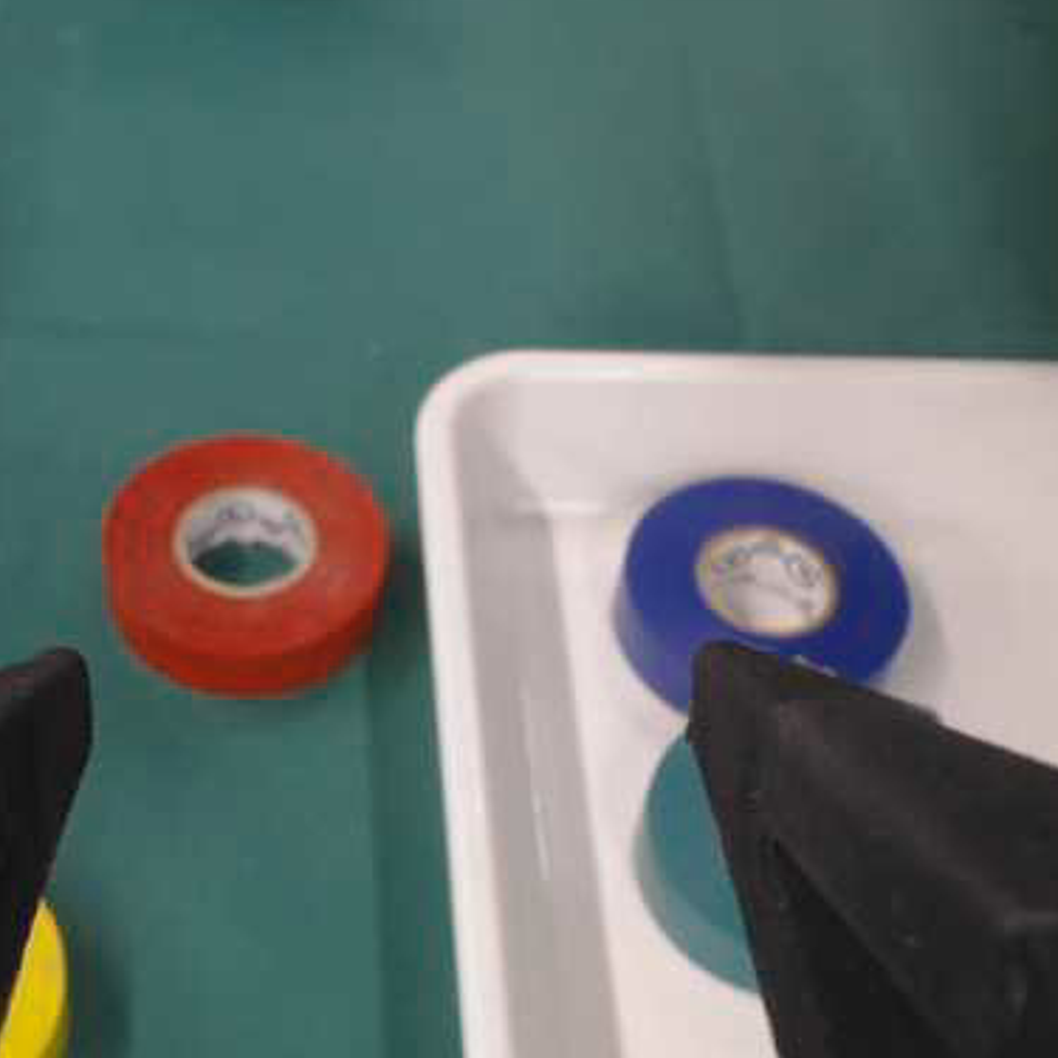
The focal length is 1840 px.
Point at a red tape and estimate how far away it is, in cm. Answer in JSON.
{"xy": [213, 636], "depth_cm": 44.4}
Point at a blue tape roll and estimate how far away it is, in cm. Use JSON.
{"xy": [760, 565], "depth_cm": 45.9}
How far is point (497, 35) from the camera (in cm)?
62.4
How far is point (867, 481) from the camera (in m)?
0.492
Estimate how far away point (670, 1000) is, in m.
0.413
